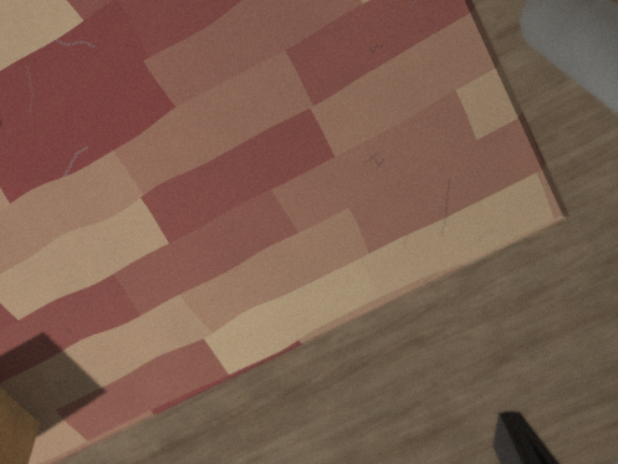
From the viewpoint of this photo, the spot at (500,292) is 124.3 centimetres away.
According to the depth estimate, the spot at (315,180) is 22.7 centimetres from the camera.
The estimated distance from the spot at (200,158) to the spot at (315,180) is 3.2 centimetres.
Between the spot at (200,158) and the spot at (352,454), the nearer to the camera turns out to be the spot at (200,158).
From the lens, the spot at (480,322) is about 126.5 centimetres away.
